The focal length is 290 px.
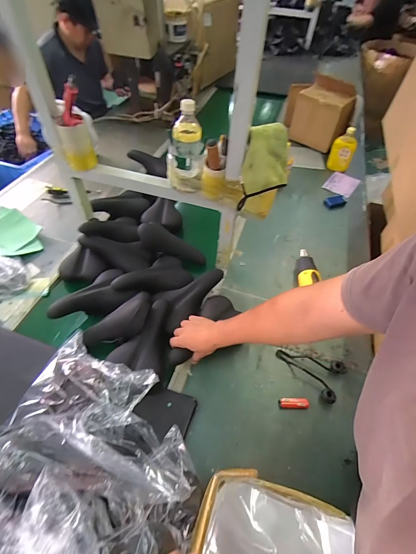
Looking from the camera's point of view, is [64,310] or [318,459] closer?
[318,459]

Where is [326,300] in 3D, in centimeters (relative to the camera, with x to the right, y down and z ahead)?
(18.3, 3.7, 44.8)

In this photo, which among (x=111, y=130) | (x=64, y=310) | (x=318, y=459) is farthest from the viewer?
(x=111, y=130)

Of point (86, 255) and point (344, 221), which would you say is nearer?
point (86, 255)

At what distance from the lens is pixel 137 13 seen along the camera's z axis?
138.6 centimetres

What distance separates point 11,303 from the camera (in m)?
0.912

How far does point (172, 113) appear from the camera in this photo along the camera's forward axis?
166.8 cm

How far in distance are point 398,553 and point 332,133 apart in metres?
1.741

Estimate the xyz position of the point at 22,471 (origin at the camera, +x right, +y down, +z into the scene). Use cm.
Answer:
(-30.4, 31.9, 47.4)

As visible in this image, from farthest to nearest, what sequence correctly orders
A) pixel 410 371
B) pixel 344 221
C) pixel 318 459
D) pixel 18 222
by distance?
pixel 344 221 > pixel 18 222 > pixel 318 459 > pixel 410 371

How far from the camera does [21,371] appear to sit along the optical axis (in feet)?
2.646

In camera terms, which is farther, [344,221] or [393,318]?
[344,221]

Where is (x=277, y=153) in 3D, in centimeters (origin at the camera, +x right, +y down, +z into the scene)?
(16.6, -29.3, 68.6)

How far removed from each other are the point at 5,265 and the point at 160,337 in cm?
60.6

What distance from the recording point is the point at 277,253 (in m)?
1.114

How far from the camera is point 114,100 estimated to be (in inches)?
78.35

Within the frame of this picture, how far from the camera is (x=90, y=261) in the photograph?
3.210ft

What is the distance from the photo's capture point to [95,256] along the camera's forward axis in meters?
0.982

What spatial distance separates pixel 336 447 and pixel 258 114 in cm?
218.5

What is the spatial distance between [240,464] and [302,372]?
284mm

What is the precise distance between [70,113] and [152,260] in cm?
50.0

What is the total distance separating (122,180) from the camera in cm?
88.6

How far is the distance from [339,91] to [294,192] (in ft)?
2.112
